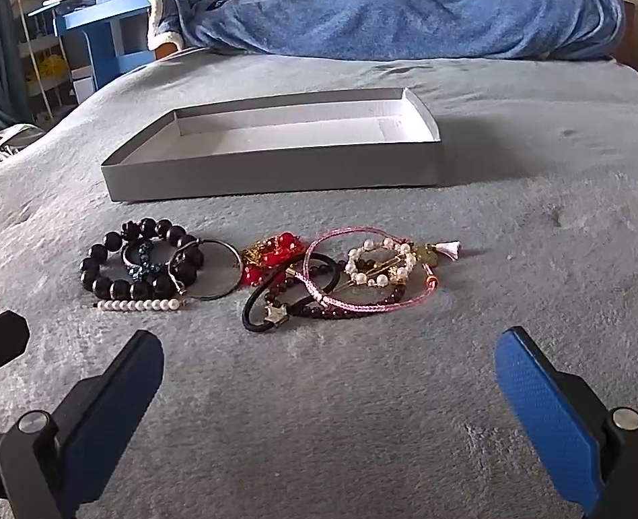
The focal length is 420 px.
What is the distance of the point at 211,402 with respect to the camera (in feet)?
0.539

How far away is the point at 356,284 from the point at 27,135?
1.798 metres

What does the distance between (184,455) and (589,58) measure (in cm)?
119.9

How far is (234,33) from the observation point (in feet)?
3.380

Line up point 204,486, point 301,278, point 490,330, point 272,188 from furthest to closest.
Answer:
point 272,188
point 301,278
point 490,330
point 204,486

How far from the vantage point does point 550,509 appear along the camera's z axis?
0.356 ft

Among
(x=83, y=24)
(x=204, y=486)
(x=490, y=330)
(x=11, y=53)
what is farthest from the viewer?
(x=11, y=53)

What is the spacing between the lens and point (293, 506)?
0.125m

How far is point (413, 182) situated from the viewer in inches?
12.39

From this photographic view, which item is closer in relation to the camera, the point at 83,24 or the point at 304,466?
the point at 304,466

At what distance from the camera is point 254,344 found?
194 millimetres

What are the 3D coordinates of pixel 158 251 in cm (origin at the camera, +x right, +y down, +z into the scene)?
(-11.1, -0.4, 27.3)

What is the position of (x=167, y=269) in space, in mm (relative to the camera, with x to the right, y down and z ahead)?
(-90, 7, 236)

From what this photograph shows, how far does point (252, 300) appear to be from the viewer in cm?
21.6

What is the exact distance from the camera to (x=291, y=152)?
304mm

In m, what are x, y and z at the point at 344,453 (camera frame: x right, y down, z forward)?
(0.009, 0.072, 0.142)

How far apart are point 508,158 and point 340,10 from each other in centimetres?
86.9

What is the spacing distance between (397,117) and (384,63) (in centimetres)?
47.3

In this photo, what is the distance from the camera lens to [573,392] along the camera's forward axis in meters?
0.076

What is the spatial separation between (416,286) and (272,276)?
0.258 feet

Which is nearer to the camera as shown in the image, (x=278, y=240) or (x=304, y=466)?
(x=304, y=466)

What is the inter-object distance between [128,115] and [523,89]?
0.668m
